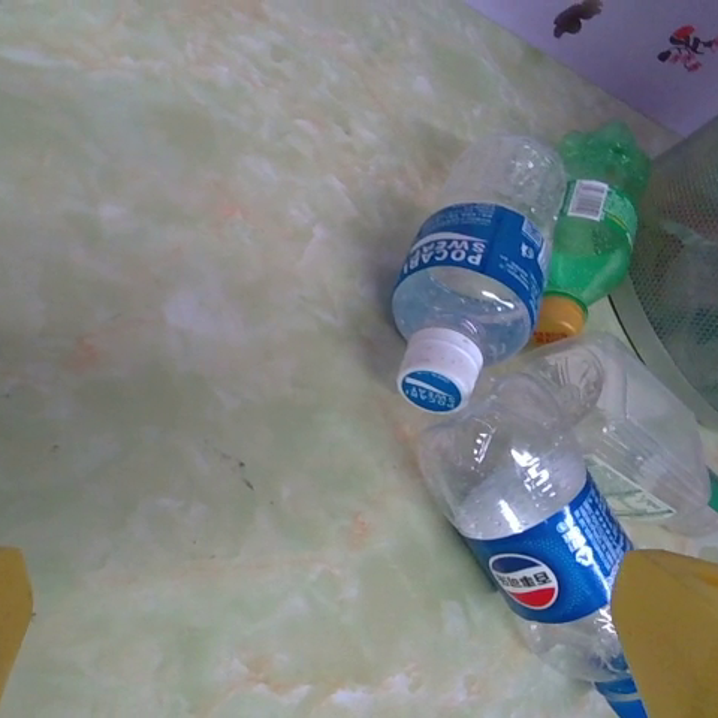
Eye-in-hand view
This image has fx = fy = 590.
With one ping from a sonar on the camera, would it pick up the echo off the Pocari bottle at <467, 295> before the one off the green bottle at <606, 165>?
Yes.
If the camera were level and pointing due south, would the Pocari bottle at <467, 295> be toward the east or west?
West.
Is pulling the white cap at <440, 367> to the right in the photo a way to move it away from the green bottle at <606, 165>?
No.
Would a gripper moving from the green bottle at <606, 165> to the Pocari bottle at <467, 295> need to go rightward in the frame?
No.
Lit by the same flash from equal distance, which of the Pocari bottle at <467, 295> or the white cap at <440, 367> would block more of the light?
The Pocari bottle.
Which should you avoid if you want the smaller object, the white cap at <440, 367> or the Pocari bottle at <467, 295>?
The Pocari bottle.
